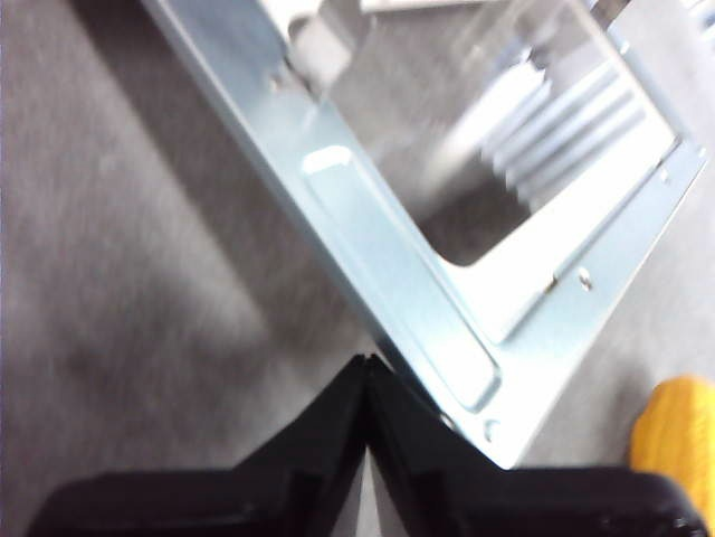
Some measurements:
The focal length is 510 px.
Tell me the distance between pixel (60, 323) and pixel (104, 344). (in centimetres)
1.1 cm
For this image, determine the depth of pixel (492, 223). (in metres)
0.247 m
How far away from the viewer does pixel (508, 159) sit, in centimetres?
27.3 cm
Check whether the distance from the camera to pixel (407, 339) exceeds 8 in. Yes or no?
no
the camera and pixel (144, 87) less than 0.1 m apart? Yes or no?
no
